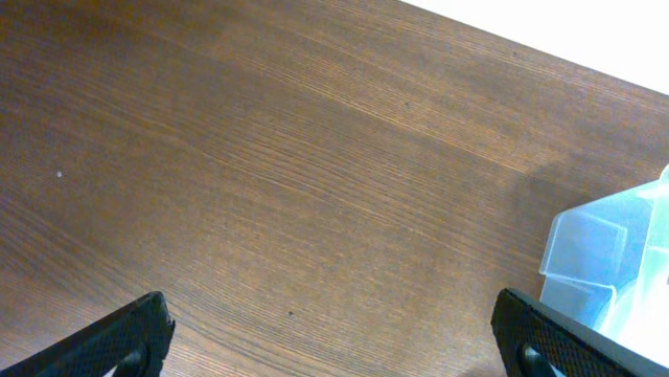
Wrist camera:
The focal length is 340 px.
> Side offset from my fingertips to the container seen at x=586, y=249? Measure in cm. Round it. Tell me briefly.
25 cm to the right, roughly.
> how far ahead along the gripper direction is the container
Measure in cm. Round it. Tell me briefly.
About 20 cm along the axis.
